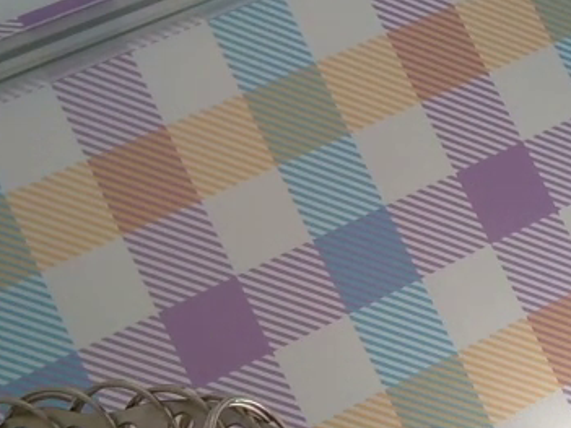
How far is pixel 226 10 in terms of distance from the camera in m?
0.72

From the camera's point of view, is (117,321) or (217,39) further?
(217,39)

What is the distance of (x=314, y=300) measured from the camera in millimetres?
672

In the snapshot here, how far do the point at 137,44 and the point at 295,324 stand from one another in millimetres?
340

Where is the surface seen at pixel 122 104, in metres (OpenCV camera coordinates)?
(-0.169, -0.113, 0.703)

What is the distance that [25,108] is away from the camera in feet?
2.29

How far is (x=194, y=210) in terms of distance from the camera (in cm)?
68.6

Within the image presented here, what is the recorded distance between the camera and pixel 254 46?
71.8cm

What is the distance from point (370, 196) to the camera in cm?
69.2

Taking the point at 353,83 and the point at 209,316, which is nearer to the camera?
the point at 209,316

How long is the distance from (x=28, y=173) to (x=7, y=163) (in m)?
0.02

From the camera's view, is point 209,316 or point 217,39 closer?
point 209,316

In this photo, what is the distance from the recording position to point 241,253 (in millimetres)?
679

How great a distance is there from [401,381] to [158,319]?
26.0 centimetres

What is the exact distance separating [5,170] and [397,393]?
0.47 meters

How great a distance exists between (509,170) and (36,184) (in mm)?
504

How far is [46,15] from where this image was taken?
67.1 cm

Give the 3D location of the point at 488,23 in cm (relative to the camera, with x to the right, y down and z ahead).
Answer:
(23.4, -21.9, 73.0)

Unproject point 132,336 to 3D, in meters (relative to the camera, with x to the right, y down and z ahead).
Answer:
(-0.154, 0.125, 0.662)

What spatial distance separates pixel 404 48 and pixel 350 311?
0.987 ft

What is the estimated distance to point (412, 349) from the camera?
0.66 metres
